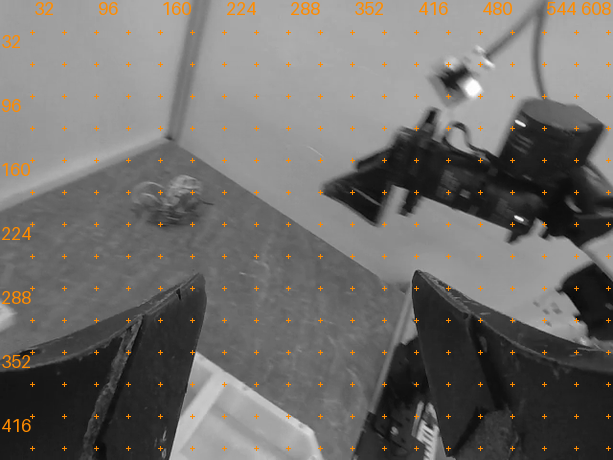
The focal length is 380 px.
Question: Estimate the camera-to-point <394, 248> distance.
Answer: Approx. 908 millimetres

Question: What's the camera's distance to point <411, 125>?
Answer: Approx. 754 millimetres

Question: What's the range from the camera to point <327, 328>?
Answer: Approx. 725 millimetres

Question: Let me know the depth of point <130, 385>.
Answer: Approx. 87 millimetres

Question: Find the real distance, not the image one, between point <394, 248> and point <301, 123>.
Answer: Approx. 367 millimetres

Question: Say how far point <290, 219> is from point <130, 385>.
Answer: Approx. 831 millimetres

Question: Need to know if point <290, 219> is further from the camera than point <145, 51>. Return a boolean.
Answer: True

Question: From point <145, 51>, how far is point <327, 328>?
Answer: Approx. 664 millimetres

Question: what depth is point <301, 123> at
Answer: Approx. 845 millimetres

